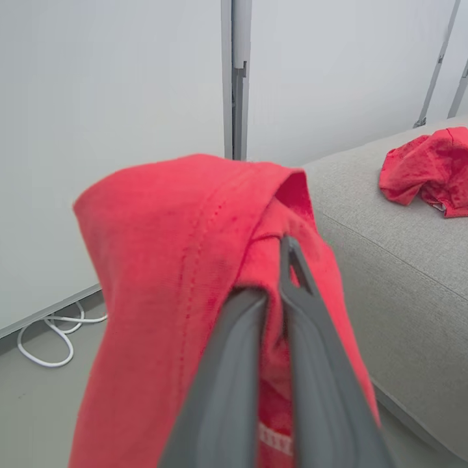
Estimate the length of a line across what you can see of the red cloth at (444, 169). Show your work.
Real span ≈ 12.8 cm
Opposite edges: (440, 130), (449, 217)
Span in the image = √((449 - 440)² + (217 - 130)²) = 87 px
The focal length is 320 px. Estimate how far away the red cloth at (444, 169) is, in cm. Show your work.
Depth = focal length · real span / span in the image = 320 · 12.8 / 87 = 47.1 cm
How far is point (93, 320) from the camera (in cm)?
70.6
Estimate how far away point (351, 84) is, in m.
1.014
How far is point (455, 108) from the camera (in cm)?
144.8
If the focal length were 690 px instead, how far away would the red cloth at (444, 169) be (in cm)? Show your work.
Depth = focal length · real span / span in the image = 690 · 12.8 / 87 = 101.5 cm
